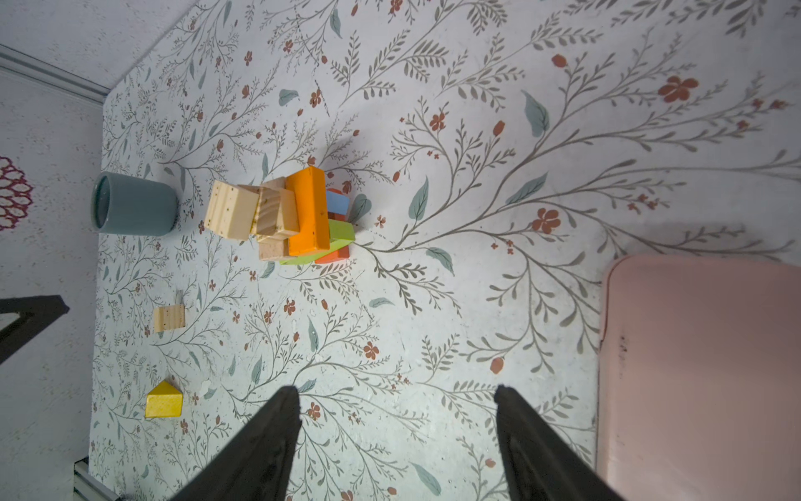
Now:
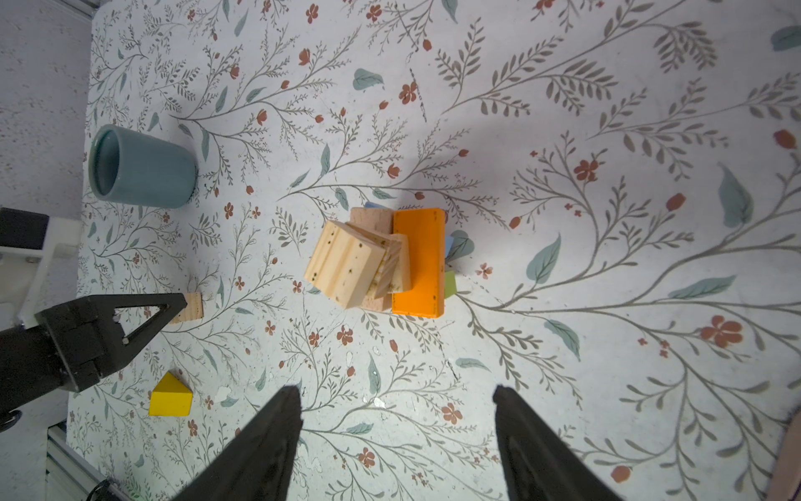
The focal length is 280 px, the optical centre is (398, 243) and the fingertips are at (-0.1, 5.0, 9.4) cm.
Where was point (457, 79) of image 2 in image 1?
[346, 79]
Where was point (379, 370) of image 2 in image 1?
[316, 329]
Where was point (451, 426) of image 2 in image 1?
[372, 362]
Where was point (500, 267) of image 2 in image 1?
[391, 215]
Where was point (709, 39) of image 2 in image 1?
[499, 4]
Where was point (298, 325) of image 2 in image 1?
[256, 308]
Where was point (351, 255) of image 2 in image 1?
[227, 198]
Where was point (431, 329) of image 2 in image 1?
[349, 282]
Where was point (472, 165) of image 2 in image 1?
[363, 140]
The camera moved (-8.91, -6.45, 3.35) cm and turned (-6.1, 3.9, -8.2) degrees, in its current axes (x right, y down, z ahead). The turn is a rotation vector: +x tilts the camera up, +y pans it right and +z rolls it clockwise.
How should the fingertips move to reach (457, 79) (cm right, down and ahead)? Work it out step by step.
Same point in image 1: (346, 79)
Lens distortion: small
With the camera's turn undone = (346, 79) rotated by (6.1, -3.9, 8.2) degrees = (350, 26)
Disparity in x = 350 - 457 = -107 px
Pixels from centre = 350 - 398 = -48 px
Depth = (focal length * move right - pixels from centre * move ahead) / disparity = (280 * (-8.91) - (-48) * 3.35) / (-107) = (-2494.8 - (-160.8)) / (-107) = -2334 / (-107) = 21.8 cm
Right of the camera: about 4.6 cm
Down from the camera: about -12.0 cm
Offset = (right, down, depth) - fingertips = (4.6, -12.0, 21.8) - (-0.1, 5.0, 9.4) = (4.7, -17.0, 12.4) cm
Would closing now pinch that exact spot? no
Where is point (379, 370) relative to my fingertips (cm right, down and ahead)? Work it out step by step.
Same point in image 1: (316, 329)
Lens distortion: small
With the camera's turn undone = (316, 329) rotated by (6.1, -3.9, 8.2) degrees = (288, 285)
Disparity in x = 288 - 379 = -91 px
Pixels from centre = 288 - 398 = -110 px
Depth = (focal length * move right - pixels from centre * move ahead) / disparity = (280 * (-8.91) - (-110) * 3.35) / (-91) = (-2494.8 - (-368.5)) / (-91) = -2126.3 / (-91) = 23.4 cm
Right of the camera: about -1.6 cm
Down from the camera: about 9.9 cm
Offset = (right, down, depth) - fingertips = (-1.6, 9.9, 23.4) - (-0.1, 5.0, 9.4) = (-1.5, 4.9, 14.0) cm
Would closing now pinch that exact spot? no
